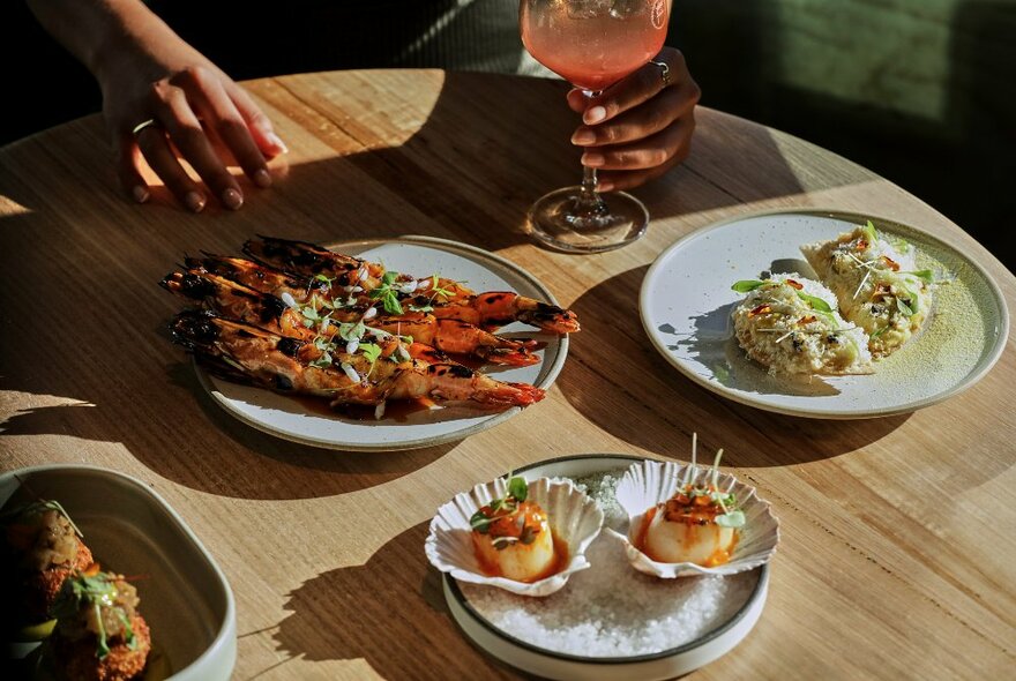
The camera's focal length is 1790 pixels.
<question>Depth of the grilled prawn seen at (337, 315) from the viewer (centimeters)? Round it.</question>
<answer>Roughly 98 centimeters.</answer>
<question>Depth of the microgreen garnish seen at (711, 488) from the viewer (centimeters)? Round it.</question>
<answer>Roughly 83 centimeters.</answer>
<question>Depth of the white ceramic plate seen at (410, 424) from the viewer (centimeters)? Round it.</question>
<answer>Roughly 91 centimeters.</answer>
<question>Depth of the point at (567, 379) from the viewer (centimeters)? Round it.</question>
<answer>Roughly 97 centimeters.</answer>
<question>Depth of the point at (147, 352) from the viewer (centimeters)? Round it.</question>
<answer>Roughly 100 centimeters.</answer>
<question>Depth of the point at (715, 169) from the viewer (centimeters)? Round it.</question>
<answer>Roughly 118 centimeters.</answer>
